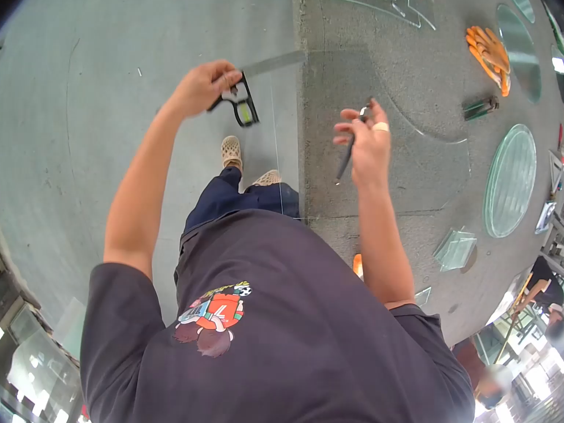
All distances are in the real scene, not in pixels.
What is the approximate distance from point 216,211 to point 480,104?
0.78 metres

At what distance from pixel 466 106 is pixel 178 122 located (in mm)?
682

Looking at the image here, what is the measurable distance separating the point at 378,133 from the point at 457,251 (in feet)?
1.66

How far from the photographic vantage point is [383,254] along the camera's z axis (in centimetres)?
32.8

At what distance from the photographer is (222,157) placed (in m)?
1.17

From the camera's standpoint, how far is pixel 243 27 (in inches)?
35.00

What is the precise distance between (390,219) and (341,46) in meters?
0.35

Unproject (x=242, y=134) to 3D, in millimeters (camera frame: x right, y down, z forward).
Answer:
(-215, -421, 1175)

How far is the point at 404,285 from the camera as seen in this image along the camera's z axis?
0.33m

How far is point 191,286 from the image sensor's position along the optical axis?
0.996 ft

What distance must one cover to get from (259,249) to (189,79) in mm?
283

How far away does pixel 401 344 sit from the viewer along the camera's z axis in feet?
0.64

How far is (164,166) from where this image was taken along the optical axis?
0.30 m

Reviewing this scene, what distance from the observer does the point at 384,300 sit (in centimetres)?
34.0

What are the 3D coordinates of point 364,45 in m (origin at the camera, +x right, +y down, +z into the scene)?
(0.169, -0.350, 0.355)

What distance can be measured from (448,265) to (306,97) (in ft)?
2.09

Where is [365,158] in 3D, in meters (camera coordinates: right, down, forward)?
(0.121, -0.078, 0.308)

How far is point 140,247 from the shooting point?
276mm
